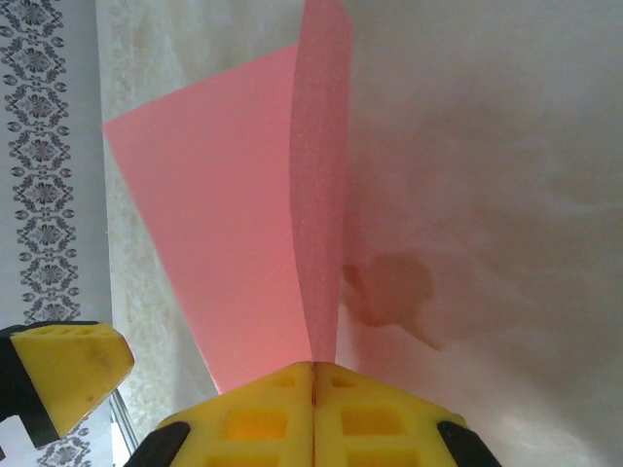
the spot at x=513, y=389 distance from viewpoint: 9.4 cm
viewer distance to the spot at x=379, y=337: 13.0 cm
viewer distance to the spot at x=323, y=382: 7.8 cm
